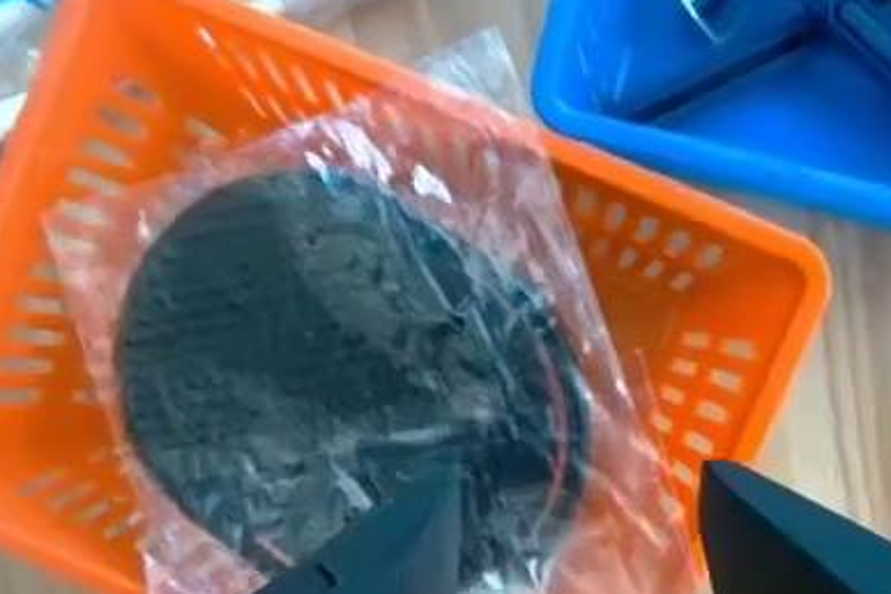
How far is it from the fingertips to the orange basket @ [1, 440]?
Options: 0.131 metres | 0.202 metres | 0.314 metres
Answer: 0.131 metres
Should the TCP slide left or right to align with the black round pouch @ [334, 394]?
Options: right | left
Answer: left
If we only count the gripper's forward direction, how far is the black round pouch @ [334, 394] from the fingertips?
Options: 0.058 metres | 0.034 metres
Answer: 0.034 metres
